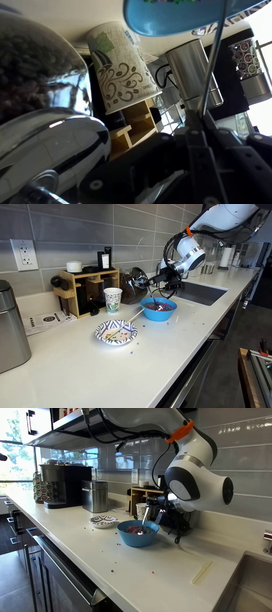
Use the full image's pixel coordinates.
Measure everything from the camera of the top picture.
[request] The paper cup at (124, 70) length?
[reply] about 11.3 cm
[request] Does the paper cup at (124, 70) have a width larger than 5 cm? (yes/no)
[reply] yes
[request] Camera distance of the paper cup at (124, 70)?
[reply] about 27.1 cm
